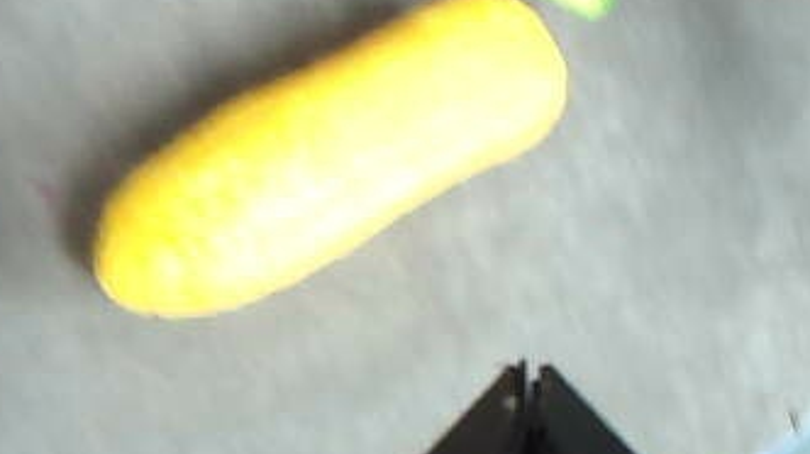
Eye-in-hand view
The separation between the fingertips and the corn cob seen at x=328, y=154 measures 120 millimetres.
